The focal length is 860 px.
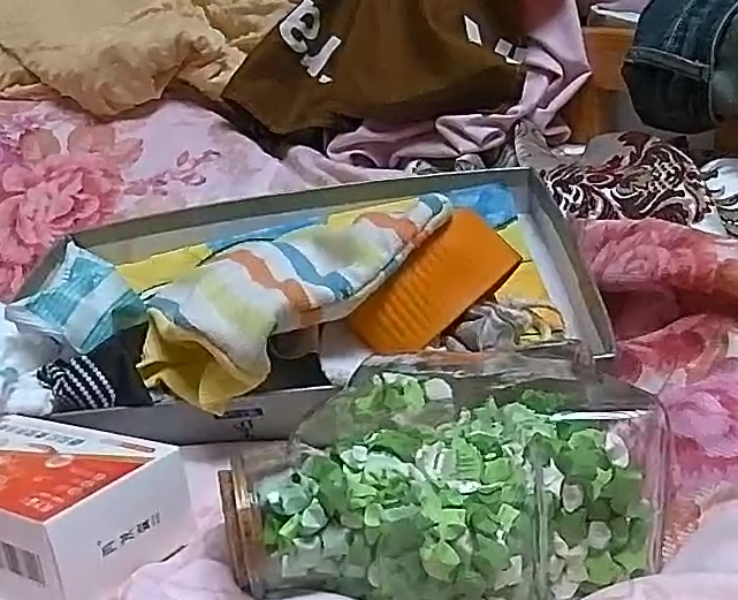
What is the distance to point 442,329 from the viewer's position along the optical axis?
411 millimetres

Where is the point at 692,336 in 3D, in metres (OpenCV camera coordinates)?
(0.168, 0.012, 0.423)

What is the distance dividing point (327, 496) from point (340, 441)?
3.2cm

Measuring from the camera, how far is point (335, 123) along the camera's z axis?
0.842 m

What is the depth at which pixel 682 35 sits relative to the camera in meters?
0.559

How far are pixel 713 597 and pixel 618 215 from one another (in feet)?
1.052

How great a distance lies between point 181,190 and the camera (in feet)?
2.666

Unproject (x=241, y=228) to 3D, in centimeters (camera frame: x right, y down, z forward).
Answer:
(-9.3, -5.4, 63.2)

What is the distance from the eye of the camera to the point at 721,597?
24.9cm

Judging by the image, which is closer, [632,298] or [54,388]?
[54,388]

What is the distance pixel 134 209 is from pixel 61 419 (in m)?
0.410

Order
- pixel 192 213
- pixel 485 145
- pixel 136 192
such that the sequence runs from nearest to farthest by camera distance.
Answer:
pixel 192 213, pixel 485 145, pixel 136 192

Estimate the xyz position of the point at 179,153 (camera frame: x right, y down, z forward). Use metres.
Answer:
(-0.189, -0.154, 0.858)

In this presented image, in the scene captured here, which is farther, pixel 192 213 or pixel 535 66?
pixel 535 66

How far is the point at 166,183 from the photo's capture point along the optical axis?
0.824 meters

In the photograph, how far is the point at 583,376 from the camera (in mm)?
339

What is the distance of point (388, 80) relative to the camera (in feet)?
2.519

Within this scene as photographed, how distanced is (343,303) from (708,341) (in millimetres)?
187

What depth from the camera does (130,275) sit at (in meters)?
0.620

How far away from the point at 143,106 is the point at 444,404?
2.213ft

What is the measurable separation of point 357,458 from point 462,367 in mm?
76

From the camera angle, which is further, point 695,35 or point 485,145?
point 485,145

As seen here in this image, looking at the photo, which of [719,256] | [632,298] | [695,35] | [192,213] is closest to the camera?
[719,256]
